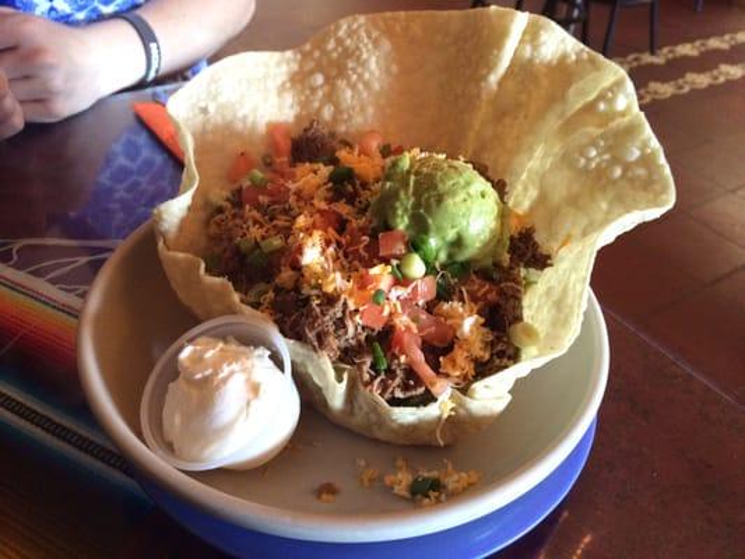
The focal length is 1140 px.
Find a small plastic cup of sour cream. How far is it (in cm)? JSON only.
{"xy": [259, 433], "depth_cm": 45.7}
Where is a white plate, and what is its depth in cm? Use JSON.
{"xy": [317, 442], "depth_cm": 49.2}
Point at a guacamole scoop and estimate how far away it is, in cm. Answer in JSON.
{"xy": [440, 207], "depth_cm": 51.5}
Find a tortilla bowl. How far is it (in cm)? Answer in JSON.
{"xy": [445, 112], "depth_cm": 61.6}
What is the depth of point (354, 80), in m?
0.616
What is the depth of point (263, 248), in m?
0.533
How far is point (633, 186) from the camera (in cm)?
50.3
